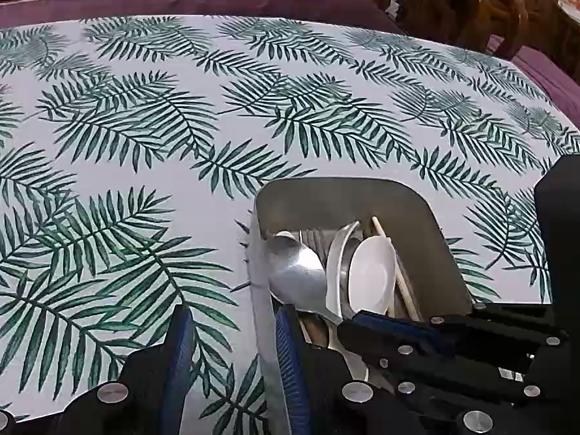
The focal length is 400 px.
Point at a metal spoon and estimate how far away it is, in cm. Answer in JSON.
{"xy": [296, 272], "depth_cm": 22.5}
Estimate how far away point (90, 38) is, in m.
0.53
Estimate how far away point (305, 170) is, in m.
0.35
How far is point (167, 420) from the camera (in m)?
0.08
